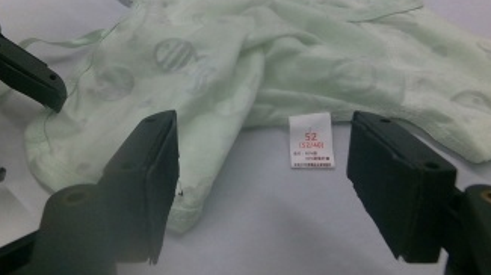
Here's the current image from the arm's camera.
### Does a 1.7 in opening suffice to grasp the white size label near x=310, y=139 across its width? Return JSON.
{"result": true}

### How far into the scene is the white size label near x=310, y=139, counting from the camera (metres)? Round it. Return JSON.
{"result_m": 0.15}

